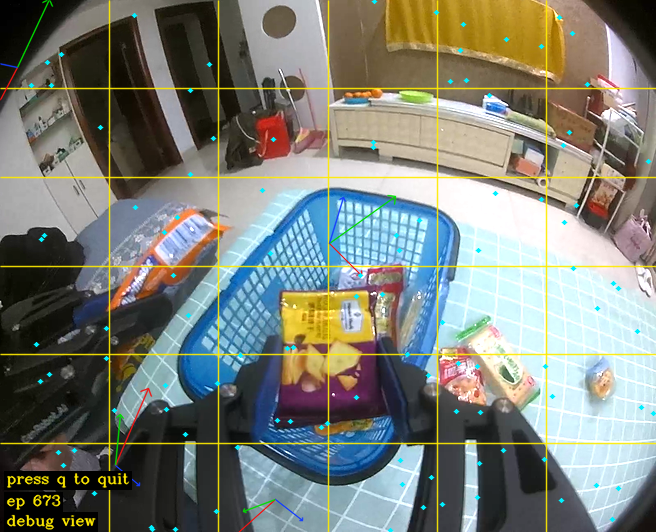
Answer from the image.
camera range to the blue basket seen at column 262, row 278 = 23.1 cm.
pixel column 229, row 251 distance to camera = 38.5 cm.
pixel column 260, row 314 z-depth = 23.7 cm.
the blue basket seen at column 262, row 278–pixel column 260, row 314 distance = 3.5 cm.
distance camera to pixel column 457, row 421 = 5.7 cm.
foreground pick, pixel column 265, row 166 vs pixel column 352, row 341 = Pixel column 352, row 341.
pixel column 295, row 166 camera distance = 141.6 cm.
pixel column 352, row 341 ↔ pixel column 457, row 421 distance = 5.7 cm.
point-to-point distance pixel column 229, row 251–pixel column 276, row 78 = 171.4 cm.
